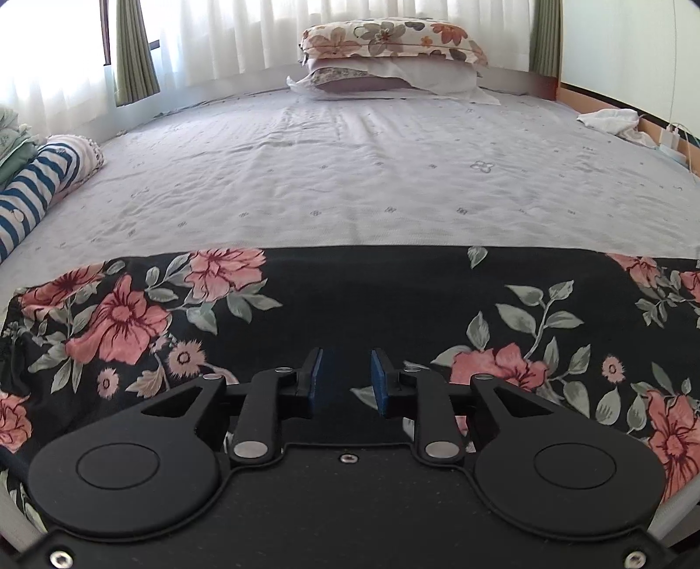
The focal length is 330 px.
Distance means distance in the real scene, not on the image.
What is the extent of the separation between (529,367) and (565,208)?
0.294 m

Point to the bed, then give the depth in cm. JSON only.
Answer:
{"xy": [350, 184], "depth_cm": 41.9}

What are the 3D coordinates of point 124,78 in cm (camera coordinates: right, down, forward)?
(-107.9, -94.3, 107.6)

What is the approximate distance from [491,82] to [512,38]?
30.4 cm

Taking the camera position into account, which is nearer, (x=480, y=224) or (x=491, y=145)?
(x=480, y=224)

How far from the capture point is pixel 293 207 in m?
0.374

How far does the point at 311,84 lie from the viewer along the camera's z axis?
3.351 feet

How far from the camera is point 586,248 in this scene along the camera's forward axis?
292mm

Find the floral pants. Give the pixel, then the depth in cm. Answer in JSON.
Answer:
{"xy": [350, 306], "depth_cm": 22.7}

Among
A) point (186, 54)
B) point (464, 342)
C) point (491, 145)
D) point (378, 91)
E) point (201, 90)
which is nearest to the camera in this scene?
point (464, 342)

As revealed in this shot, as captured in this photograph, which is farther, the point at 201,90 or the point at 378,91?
the point at 201,90

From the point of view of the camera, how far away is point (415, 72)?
3.333 feet

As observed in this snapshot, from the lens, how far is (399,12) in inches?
46.39

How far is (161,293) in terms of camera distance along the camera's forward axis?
0.236 meters

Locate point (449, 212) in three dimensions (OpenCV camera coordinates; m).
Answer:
(0.112, -0.070, 0.352)

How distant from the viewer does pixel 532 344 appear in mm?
193

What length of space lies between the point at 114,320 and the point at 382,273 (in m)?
0.220

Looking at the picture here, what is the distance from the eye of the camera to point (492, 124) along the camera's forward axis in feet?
2.459

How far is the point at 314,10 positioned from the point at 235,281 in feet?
5.164
